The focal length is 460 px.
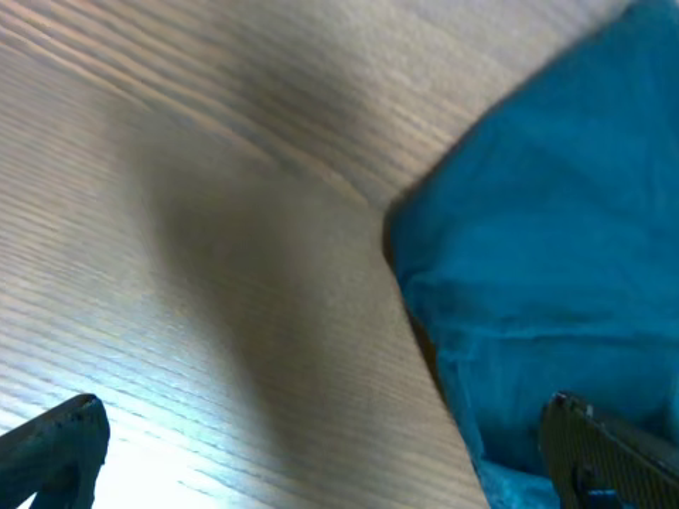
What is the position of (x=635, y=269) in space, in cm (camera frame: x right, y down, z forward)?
(20.4, 1.0, 32.0)

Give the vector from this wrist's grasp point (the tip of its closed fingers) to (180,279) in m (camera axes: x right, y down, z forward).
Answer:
(-0.081, -0.021, 0.148)

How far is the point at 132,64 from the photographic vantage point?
0.823 feet

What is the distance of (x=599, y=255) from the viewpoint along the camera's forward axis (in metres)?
0.311

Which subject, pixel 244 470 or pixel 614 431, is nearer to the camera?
pixel 614 431

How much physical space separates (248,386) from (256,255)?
0.072 m

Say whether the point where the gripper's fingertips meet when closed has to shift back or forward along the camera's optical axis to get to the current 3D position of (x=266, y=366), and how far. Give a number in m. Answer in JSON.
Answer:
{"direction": "forward", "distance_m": 0.155}

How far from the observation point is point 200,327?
0.795ft

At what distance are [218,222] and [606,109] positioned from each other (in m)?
0.278

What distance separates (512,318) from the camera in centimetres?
28.1

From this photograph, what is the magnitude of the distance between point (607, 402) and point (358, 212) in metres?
0.201

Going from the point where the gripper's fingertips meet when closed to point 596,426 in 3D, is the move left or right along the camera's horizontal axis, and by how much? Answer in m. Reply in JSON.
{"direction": "right", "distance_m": 0.048}

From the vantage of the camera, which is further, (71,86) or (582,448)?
(71,86)

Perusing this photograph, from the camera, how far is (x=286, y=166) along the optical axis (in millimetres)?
270

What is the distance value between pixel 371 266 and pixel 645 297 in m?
0.198

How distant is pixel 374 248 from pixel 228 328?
0.098m

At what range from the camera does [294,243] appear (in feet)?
0.871

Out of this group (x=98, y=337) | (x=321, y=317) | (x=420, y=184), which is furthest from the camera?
(x=420, y=184)

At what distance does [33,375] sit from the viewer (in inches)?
8.45

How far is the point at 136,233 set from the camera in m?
0.239

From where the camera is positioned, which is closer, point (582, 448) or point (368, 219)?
point (582, 448)

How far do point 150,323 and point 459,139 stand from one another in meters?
0.225

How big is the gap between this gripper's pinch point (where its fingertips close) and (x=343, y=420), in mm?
175

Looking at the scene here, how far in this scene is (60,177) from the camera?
23.1 centimetres

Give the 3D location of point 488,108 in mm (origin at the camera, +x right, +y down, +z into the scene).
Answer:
(104, -102, 323)

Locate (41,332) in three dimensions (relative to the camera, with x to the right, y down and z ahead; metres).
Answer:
(-0.146, 0.038, 0.218)

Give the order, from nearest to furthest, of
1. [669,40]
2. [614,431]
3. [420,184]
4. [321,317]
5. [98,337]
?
1. [614,431]
2. [98,337]
3. [321,317]
4. [420,184]
5. [669,40]
